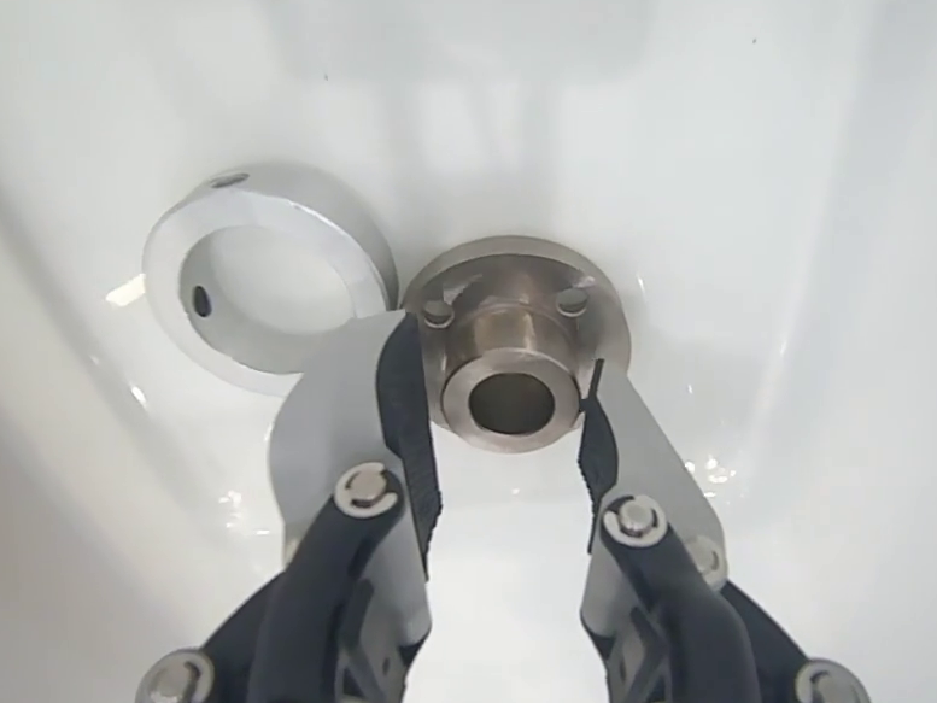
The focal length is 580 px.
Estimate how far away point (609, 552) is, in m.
0.085
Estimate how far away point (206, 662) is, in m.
0.072
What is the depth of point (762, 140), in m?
0.112
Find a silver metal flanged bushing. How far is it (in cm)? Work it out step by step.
Location: (517, 318)
Edge pixels: (495, 238), (547, 444)
Span in pixels = sqrt((547 - 495)^2 + (444 - 238)^2) = 212 px
Real span: about 4.6 cm
Distance = focal length * real span / span in pixels = 580 * 4.6 / 212 = 12.6 cm
